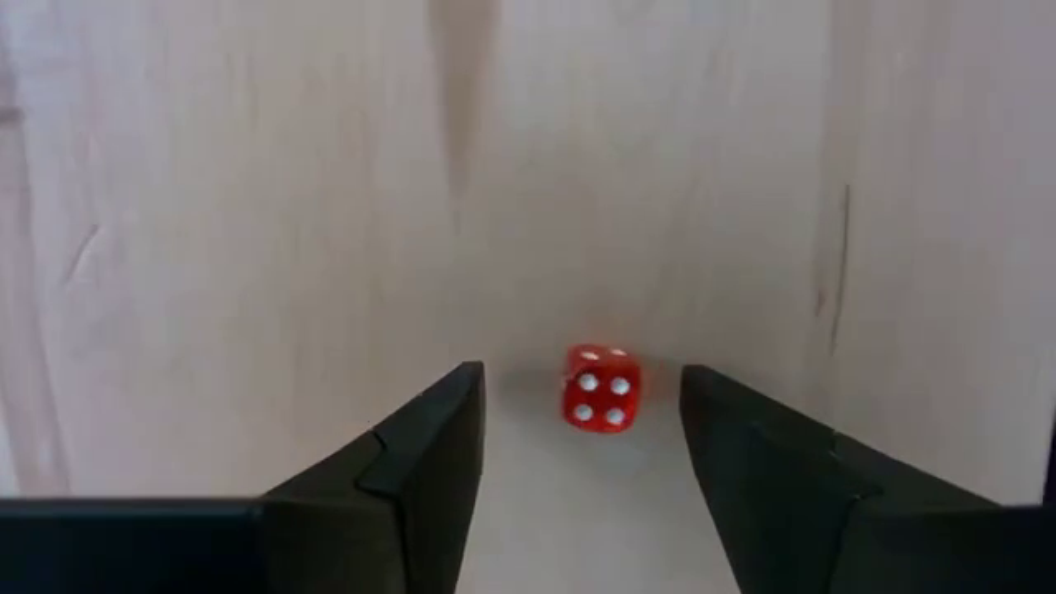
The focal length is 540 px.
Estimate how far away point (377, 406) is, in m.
0.12
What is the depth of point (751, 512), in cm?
7.7
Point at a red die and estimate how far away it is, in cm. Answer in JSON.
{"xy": [601, 388], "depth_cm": 10.2}
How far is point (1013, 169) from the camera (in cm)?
10.3
